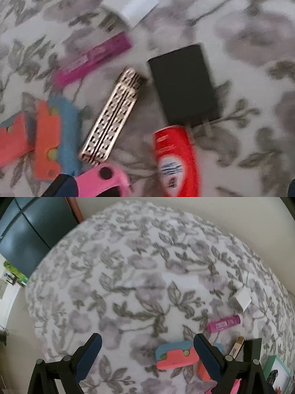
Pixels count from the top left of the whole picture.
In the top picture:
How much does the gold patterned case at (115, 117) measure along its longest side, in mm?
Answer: About 80 millimeters, I think.
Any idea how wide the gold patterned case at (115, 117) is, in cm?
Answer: I'd put it at 2.1 centimeters.
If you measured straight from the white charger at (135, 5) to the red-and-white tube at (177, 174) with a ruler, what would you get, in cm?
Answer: About 15.6 centimeters.
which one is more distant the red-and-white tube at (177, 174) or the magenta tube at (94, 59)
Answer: The magenta tube, it's more distant.
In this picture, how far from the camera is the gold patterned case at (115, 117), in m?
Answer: I'd estimate 0.187 meters.
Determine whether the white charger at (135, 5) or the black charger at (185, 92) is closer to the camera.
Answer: That would be the black charger.
